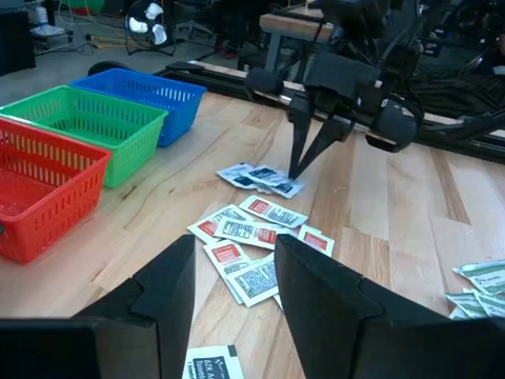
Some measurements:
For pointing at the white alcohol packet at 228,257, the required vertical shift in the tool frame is down.
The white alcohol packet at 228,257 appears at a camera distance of 29 centimeters.
